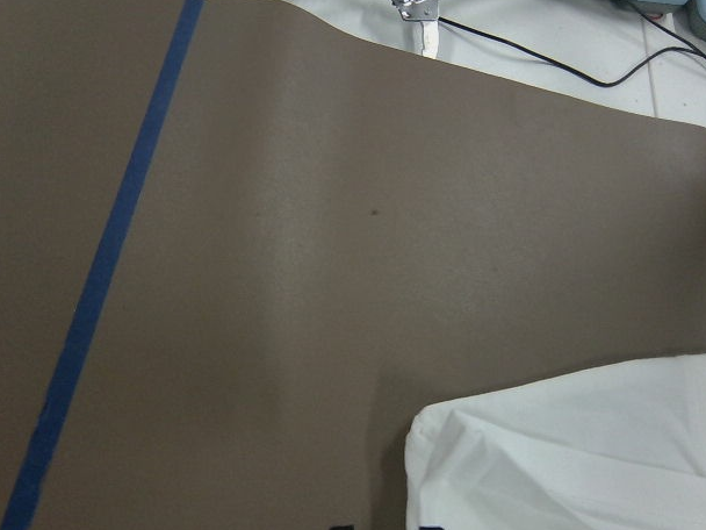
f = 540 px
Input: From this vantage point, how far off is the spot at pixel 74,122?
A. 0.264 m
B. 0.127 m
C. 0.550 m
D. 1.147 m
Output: A
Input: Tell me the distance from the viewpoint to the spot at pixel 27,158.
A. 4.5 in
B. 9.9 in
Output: B
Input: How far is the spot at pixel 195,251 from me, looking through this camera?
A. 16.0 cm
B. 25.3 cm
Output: B
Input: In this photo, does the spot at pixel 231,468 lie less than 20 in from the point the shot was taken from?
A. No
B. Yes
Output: B
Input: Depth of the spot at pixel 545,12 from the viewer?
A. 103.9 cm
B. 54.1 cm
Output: B
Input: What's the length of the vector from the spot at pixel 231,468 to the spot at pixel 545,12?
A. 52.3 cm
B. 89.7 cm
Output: A
